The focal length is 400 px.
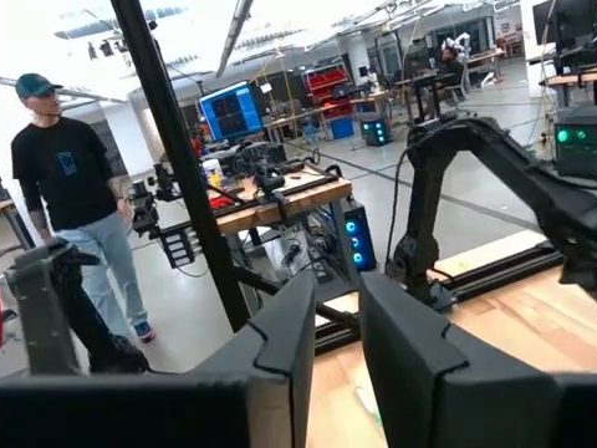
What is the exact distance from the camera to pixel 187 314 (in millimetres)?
3087

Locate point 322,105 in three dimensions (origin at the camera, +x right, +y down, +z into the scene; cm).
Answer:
(36.3, -177.5, 598.8)

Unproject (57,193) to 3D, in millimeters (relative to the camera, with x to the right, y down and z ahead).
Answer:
(-1302, -166, 2178)

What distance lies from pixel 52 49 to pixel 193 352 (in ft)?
14.066

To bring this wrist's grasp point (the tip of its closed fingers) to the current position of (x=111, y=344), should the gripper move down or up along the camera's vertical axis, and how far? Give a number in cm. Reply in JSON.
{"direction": "down", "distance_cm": 19.2}

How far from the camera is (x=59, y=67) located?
485.1 centimetres

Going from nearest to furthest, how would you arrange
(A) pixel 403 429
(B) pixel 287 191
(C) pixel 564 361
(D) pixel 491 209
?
(A) pixel 403 429 → (C) pixel 564 361 → (B) pixel 287 191 → (D) pixel 491 209

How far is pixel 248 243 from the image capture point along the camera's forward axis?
3542 mm

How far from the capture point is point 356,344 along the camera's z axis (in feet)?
2.628

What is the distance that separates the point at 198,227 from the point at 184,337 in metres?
2.280

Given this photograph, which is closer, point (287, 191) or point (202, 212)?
point (202, 212)

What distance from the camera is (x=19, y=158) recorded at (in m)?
2.115

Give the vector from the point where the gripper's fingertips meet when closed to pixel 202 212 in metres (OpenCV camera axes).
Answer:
(-0.176, -0.038, 0.579)

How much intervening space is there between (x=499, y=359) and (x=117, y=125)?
19.073ft

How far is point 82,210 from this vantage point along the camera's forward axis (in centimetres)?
224.7

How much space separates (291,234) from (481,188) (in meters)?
1.927

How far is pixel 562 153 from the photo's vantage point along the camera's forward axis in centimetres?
345.4

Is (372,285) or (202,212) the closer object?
(372,285)

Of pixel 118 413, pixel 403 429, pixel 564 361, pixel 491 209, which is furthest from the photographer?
pixel 491 209

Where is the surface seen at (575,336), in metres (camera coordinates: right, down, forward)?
(0.460, 0.187, 0.660)

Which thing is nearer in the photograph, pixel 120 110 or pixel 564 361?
pixel 564 361

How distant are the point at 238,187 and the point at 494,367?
2.431 meters

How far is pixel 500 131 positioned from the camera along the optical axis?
0.571 meters

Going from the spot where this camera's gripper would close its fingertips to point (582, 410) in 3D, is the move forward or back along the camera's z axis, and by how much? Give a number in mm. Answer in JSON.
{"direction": "back", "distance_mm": 73}

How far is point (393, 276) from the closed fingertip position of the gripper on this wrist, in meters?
0.785

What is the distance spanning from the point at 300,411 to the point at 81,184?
8.104 feet

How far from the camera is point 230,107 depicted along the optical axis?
3.365 m
